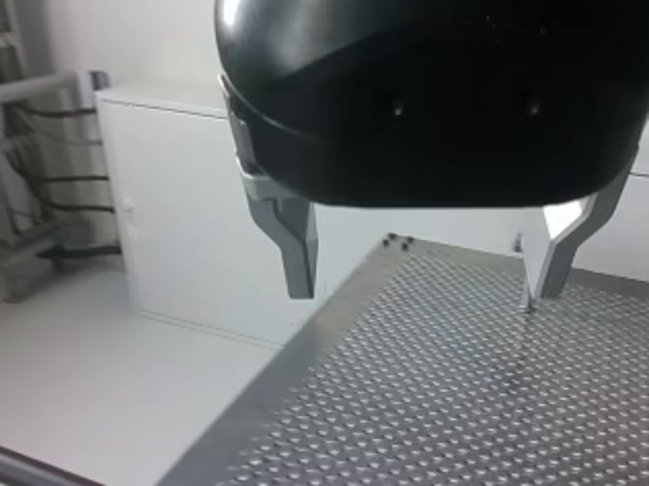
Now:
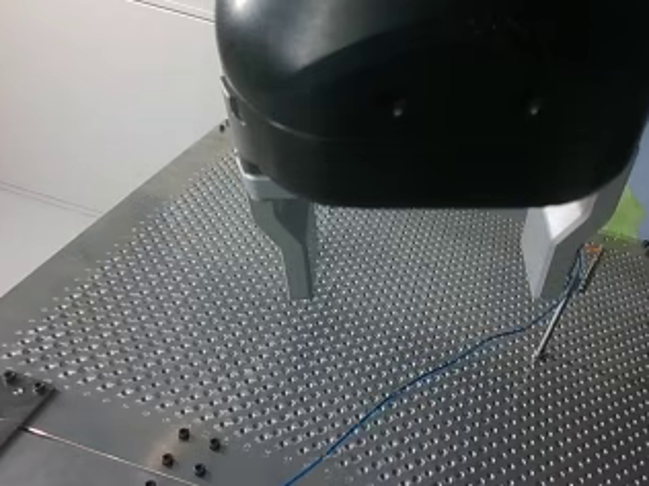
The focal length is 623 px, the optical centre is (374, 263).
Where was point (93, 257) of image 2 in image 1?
[270, 408]
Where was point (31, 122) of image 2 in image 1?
[191, 254]
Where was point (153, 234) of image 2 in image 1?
[332, 374]
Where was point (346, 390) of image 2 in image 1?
out of view
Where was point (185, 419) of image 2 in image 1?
out of view
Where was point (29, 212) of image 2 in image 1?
[189, 342]
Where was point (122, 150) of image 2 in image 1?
[275, 274]
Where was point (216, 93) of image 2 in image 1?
hidden
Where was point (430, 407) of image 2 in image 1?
out of view
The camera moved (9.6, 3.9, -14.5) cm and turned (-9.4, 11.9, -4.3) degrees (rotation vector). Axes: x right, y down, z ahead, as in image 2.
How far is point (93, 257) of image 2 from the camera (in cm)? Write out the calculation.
In image 1: (270, 408)
Lens distortion: small
Corrected for the turn = (270, 408) rotated by (9.4, -11.9, 4.3) degrees = (127, 295)
Parallax in y = 295 − 257 = 38 px
Pixels from centre = 295 − 263 = 32 px
Depth = (focal length × move down − pixels from centre × move ahead) ÷ parallax = (623 × 3.9 − 32 × (-14.5)) ÷ 38 = (2429.7 − (-464)) ÷ 38 = 2893.7 ÷ 38 = 76.1 cm
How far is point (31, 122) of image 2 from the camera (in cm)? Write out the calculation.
In image 1: (191, 254)
Lens distortion: small
Corrected for the turn = (191, 254) rotated by (9.4, -11.9, 4.3) degrees = (39, 124)
Parallax in x = 39 − 31 = 8 px, too small to triangulate
Estimated depth ≈ 183.9 cm
